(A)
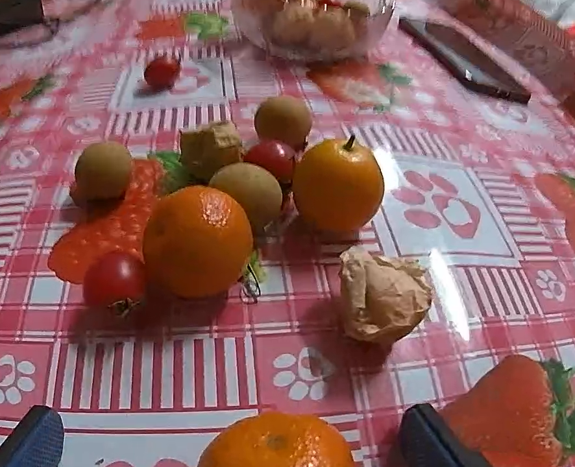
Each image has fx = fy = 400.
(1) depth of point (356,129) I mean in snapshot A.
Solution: In camera coordinates, point (356,129) has a depth of 21.2 cm.
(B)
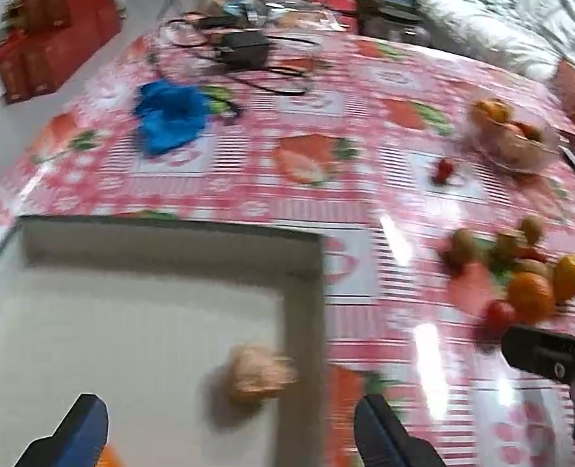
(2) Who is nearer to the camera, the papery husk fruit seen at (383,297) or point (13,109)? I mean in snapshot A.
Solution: Looking at the papery husk fruit seen at (383,297) and point (13,109), the camera sits closer to the papery husk fruit seen at (383,297).
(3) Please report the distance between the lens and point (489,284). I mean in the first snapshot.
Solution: The camera's distance to point (489,284) comes out to 15.0 cm.
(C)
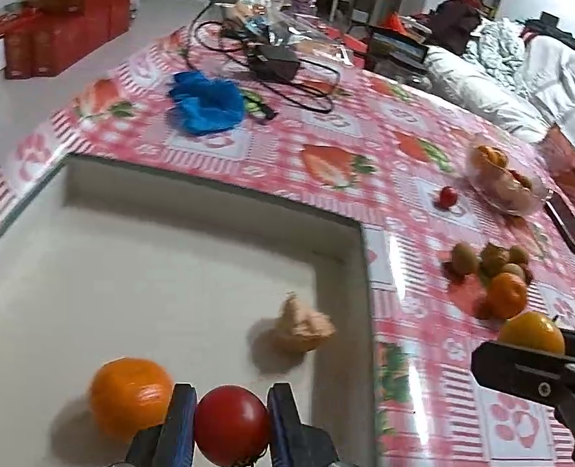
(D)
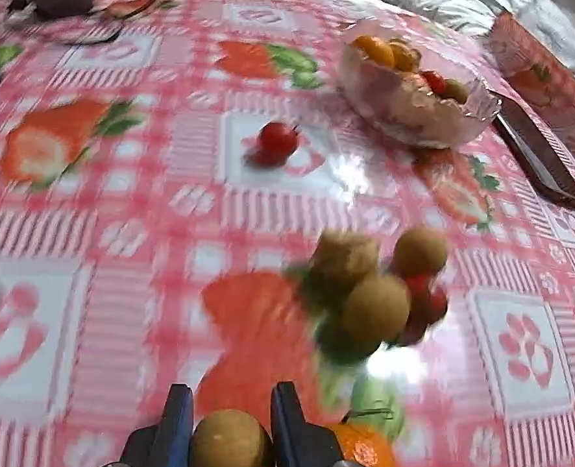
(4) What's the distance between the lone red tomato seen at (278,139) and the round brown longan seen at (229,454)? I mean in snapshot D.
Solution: The straight-line distance between the lone red tomato seen at (278,139) and the round brown longan seen at (229,454) is 16.1 cm.
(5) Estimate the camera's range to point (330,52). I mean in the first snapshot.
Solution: The camera sees point (330,52) at a depth of 26.3 cm.
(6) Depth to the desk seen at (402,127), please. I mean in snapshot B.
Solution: Along the camera's viewing axis, the desk seen at (402,127) is 41.4 cm out.
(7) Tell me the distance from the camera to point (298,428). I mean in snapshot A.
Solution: The camera's distance to point (298,428) comes out to 8.2 cm.
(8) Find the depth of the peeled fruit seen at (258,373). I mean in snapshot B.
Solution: The peeled fruit seen at (258,373) appears at a camera distance of 17.4 cm.
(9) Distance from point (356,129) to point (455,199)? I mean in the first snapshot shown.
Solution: Going straight from point (455,199) to point (356,129) covers 6.6 cm.
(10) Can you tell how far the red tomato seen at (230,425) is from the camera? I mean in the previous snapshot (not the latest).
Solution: In camera coordinates, the red tomato seen at (230,425) has a depth of 9.5 cm.
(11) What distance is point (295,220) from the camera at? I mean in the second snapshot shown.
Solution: Point (295,220) is at a depth of 29.1 cm.
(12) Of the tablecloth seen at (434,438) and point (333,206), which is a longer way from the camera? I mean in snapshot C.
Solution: Comparing point (333,206) and the tablecloth seen at (434,438), the more distant object is point (333,206).
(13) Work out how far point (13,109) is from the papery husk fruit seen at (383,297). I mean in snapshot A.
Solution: The actual distance between point (13,109) and the papery husk fruit seen at (383,297) is close to 25.0 cm.
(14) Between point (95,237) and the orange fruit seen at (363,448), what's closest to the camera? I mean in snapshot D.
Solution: Measured from the camera, the closer of point (95,237) and the orange fruit seen at (363,448) is the orange fruit seen at (363,448).
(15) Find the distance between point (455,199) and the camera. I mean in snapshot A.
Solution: Point (455,199) appears at a camera distance of 18.4 cm.
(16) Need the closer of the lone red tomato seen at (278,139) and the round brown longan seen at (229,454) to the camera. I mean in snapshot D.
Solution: In the depth comparison of the lone red tomato seen at (278,139) and the round brown longan seen at (229,454), the closer one is the round brown longan.
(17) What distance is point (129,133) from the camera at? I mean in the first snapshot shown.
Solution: The camera is separated from point (129,133) by 19.3 cm.
